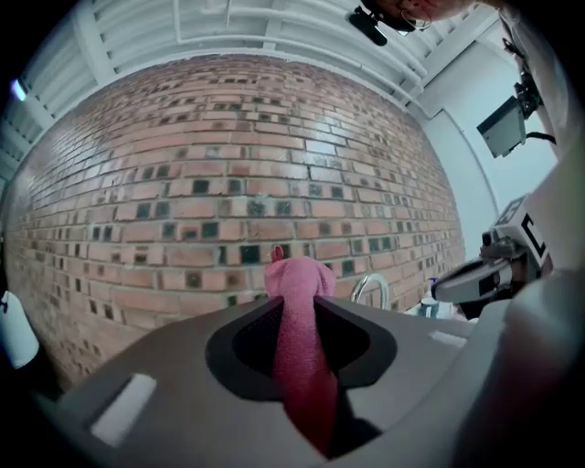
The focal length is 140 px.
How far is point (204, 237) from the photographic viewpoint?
0.304m

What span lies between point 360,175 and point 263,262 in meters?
0.466

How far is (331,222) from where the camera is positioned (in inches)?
15.83

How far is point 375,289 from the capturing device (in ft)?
1.334

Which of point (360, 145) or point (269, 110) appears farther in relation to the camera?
point (360, 145)

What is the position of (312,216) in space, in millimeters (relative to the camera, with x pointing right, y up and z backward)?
(52, 44, -390)

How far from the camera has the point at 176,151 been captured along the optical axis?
31.1 cm

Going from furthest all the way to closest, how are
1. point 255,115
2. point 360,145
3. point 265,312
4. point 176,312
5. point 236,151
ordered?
point 360,145 > point 255,115 > point 236,151 > point 176,312 > point 265,312

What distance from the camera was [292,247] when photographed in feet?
1.178

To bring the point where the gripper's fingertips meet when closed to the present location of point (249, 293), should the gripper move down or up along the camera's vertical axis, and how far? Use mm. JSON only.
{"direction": "down", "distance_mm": 98}

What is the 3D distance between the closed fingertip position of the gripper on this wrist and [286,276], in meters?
0.022

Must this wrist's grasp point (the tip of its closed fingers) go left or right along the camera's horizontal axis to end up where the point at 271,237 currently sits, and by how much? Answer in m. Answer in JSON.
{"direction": "left", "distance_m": 0.064}

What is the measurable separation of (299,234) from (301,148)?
295mm

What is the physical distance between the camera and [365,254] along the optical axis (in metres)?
0.416

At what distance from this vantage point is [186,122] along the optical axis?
332mm

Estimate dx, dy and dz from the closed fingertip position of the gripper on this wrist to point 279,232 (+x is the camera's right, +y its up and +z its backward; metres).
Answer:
(-0.046, 0.051, -0.246)

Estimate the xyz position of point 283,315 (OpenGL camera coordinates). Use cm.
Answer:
(-0.7, -6.2, -9.2)

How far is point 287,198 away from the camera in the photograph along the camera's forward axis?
0.379 m

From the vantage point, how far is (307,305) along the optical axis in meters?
0.093

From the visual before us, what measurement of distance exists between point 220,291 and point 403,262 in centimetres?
64.0

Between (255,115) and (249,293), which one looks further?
(255,115)

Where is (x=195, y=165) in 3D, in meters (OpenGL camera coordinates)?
(-0.281, 0.187, -0.322)

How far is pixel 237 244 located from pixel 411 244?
2.228 ft

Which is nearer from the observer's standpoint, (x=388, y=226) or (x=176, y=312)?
(x=176, y=312)

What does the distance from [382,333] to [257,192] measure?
373 mm

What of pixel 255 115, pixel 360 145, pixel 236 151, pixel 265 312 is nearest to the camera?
pixel 265 312

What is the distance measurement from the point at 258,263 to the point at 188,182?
29.2cm
